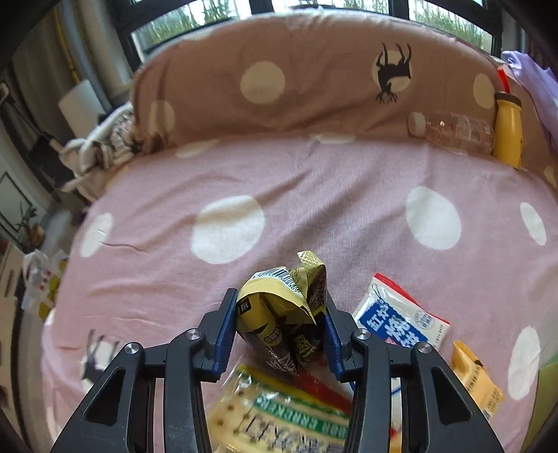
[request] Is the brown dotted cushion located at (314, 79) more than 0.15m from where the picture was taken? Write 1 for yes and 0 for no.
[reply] 1
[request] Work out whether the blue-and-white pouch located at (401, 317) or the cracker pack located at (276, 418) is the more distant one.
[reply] The blue-and-white pouch
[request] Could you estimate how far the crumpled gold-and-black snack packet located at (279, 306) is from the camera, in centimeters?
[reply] 9.7cm
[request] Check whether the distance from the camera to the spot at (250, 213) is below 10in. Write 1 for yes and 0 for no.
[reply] 1
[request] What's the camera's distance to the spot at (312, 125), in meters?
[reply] 0.284m
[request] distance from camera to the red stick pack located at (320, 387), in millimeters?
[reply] 105mm
